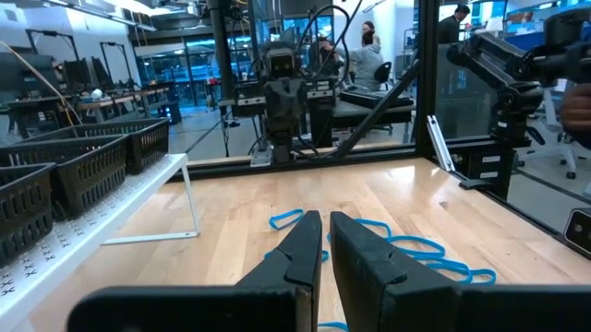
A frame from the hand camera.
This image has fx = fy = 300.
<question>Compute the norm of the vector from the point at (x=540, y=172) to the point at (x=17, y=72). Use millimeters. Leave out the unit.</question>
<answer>5244</answer>
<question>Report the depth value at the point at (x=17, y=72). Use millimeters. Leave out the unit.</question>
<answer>3176</answer>
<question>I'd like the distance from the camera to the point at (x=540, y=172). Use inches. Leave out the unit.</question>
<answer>100</answer>
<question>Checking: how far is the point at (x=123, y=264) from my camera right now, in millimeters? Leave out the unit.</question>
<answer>428</answer>
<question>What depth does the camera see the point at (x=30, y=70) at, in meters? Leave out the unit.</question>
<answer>3.21</answer>
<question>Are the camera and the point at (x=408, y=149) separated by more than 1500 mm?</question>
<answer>no</answer>
